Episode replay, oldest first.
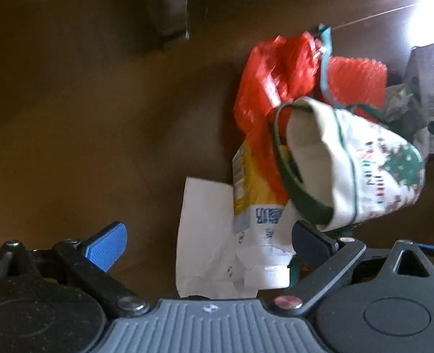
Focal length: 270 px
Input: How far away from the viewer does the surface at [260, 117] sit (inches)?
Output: 8.5 in
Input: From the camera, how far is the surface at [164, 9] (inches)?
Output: 8.7 in
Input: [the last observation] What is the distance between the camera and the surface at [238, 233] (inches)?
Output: 8.3 in
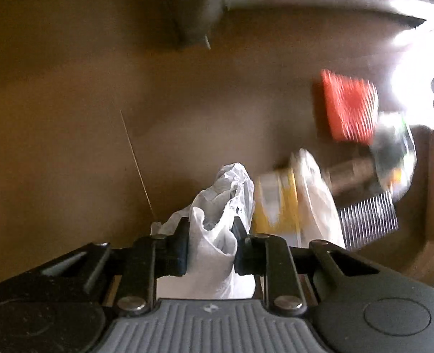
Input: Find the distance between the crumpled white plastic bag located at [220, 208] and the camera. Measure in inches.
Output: 5.4 in
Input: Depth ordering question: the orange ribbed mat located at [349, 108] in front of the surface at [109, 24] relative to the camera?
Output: no
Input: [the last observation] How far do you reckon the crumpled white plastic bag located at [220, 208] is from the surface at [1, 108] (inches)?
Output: 11.4 in
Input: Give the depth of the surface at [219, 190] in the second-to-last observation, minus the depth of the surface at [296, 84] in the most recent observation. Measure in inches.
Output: -3.9 in
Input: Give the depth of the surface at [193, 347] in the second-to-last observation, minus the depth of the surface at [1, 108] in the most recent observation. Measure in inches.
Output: -7.4 in
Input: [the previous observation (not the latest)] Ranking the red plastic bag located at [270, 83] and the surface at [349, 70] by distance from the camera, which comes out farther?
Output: the surface at [349, 70]
